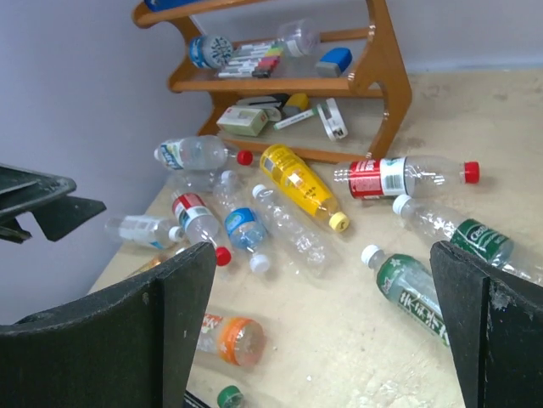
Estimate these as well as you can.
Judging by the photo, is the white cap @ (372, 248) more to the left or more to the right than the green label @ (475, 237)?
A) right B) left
B)
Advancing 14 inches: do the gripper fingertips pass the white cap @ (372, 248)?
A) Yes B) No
A)
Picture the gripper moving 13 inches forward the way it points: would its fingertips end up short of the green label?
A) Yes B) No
B)
